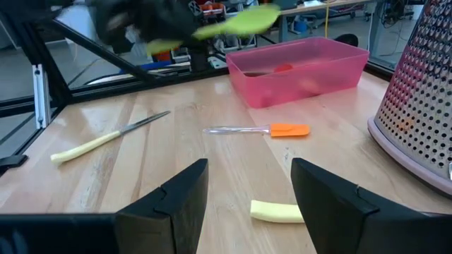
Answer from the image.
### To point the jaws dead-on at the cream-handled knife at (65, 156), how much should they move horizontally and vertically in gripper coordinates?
Shift 0.267 meters left and 0.112 meters down.

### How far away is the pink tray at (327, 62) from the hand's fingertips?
0.376 meters in a straight line.

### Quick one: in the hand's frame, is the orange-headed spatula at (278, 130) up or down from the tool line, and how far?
It's 0.074 meters down.

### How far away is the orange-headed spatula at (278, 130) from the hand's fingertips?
0.259 meters in a straight line.

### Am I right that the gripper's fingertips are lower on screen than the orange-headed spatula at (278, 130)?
Yes.

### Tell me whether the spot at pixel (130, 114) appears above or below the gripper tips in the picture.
The spot at pixel (130, 114) appears above the gripper tips in the picture.

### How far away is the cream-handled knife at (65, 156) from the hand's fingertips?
0.365 meters in a straight line.

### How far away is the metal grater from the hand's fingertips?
0.241 meters in a straight line.

